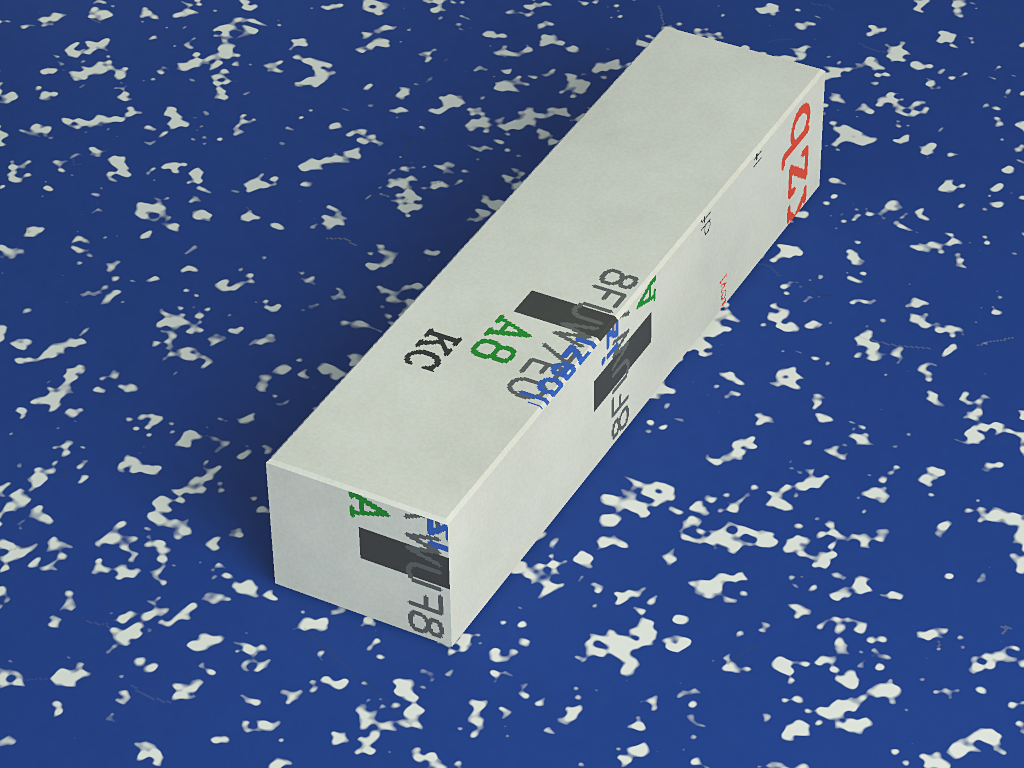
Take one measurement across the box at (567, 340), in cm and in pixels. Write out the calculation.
Real size: about 5.4 cm
Edges: (458, 253), (645, 403)
Size in pixels = sqrt((645 - 458)^2 + (403 - 253)^2) = 240 px
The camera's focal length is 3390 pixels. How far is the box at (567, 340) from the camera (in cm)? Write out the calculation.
Distance = focal length * real size / size in pixels = 3390 * 5.4 / 240 = 76.3 cm
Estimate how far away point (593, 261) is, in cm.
74.0
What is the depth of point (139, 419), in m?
0.754
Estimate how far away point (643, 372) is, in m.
0.748
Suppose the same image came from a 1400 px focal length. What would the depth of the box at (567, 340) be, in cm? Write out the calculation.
Distance = focal length * real size / size in pixels = 1400 * 5.4 / 240 = 31.5 cm
